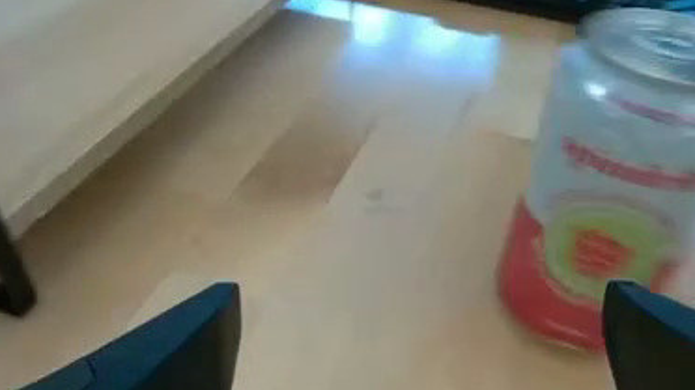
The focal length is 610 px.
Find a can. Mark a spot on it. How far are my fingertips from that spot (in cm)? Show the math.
Where the fingertips would meet: pixel (412, 308), depth ≈ 11.0 cm
Can: pixel (643, 124), depth ≈ 18.0 cm
Forward = object depth - fingertip depth = 18.0 - 11.0 = 7.0 cm
Right of the fingertips ≈ 7.6 cm
Down from the fingertips ≈ -4.3 cm
Distance = sqrt(forward^2 + right^2 + down^2) = sqrt(7.0^2 + 7.6^2 + (-4.3)^2) = 11.2 cm
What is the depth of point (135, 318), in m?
0.24
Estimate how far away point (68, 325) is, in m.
0.24
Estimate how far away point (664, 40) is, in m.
0.19
